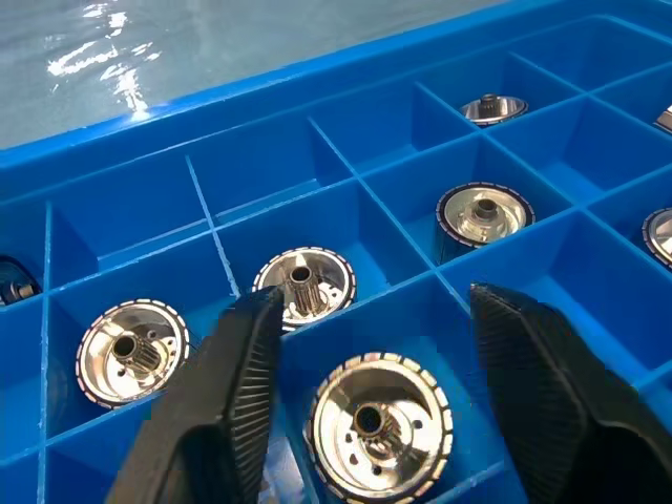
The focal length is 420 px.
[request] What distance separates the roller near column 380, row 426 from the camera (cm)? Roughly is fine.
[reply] 11 centimetres.
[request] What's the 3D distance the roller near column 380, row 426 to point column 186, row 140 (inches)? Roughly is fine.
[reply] 5 inches.
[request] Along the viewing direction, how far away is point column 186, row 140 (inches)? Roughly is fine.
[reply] 6 inches.
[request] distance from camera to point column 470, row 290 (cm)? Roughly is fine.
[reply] 10 centimetres.
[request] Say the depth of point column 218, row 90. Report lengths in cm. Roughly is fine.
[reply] 16 centimetres.
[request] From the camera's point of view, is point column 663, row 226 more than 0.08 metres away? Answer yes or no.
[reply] Yes.
